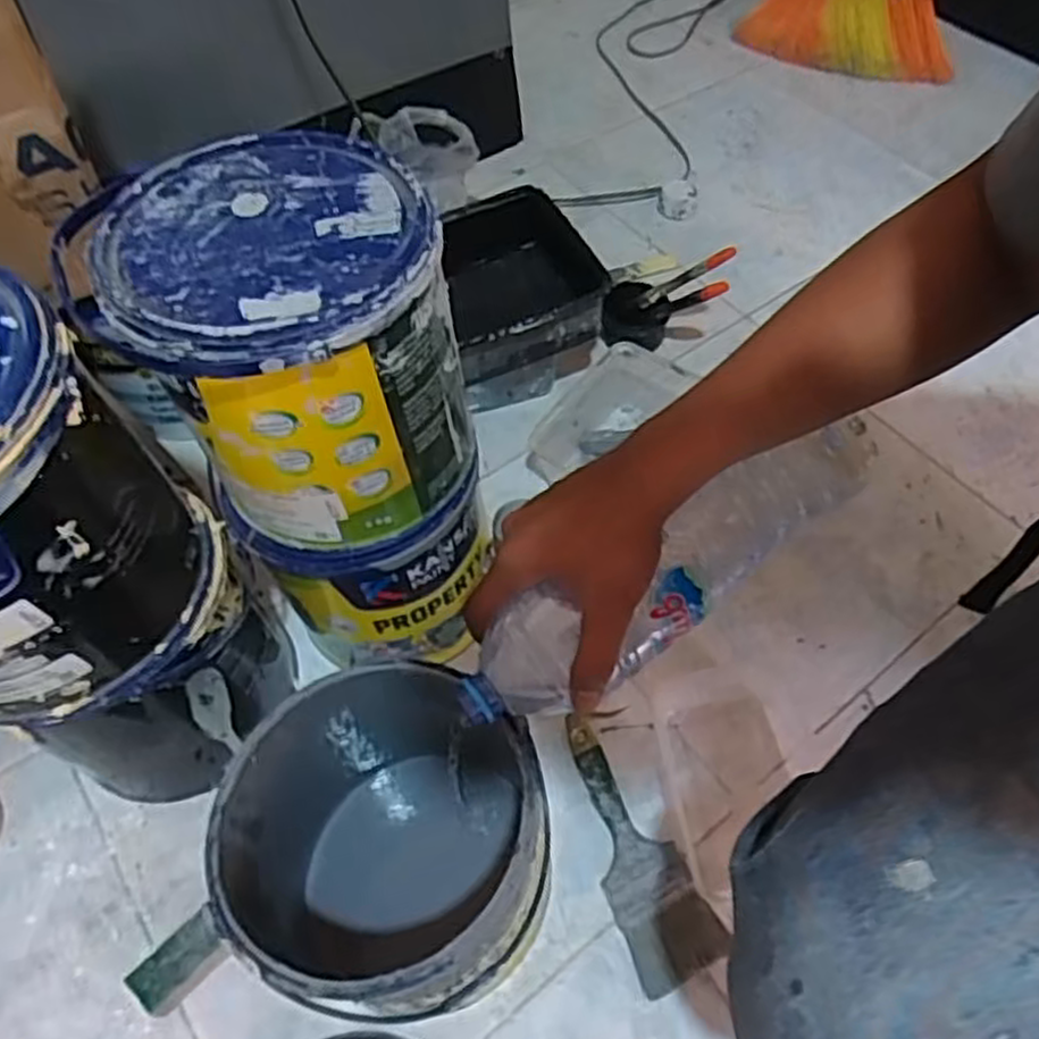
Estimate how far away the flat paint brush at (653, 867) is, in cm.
63.7
